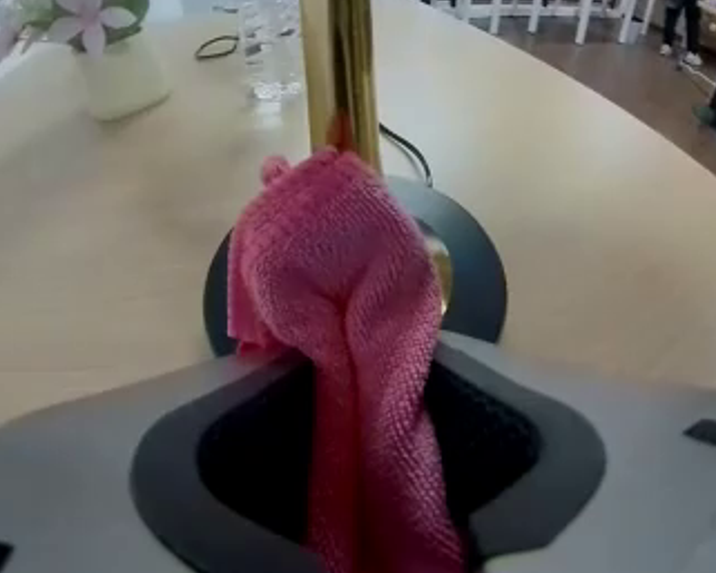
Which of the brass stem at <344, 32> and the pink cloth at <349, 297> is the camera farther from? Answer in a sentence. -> The pink cloth is the more distant one.
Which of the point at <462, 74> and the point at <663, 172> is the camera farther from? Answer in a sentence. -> The point at <462, 74> is the more distant one.
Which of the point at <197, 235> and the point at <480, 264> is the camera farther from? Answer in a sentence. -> The point at <197, 235> is the more distant one.
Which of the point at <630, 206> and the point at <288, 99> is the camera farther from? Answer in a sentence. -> The point at <288, 99> is the more distant one.
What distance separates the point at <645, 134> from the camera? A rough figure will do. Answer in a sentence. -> The camera is 23 centimeters from the point at <645, 134>.
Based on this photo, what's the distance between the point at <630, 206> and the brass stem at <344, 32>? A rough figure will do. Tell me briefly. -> Roughly 22 centimeters.
